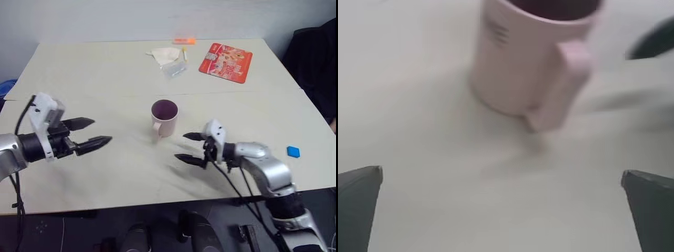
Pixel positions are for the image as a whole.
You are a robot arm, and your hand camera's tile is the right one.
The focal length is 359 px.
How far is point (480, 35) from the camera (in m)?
0.25
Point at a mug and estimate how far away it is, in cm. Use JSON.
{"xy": [530, 38], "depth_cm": 22.0}
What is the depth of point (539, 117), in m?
0.27
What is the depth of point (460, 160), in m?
0.25
